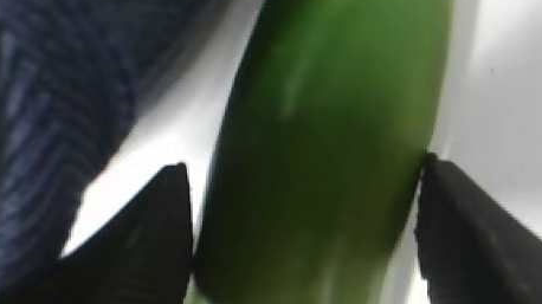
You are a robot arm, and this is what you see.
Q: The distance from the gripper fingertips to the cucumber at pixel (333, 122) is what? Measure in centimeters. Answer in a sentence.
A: Right now, the cucumber at pixel (333, 122) is 1.9 centimeters from the gripper tips.
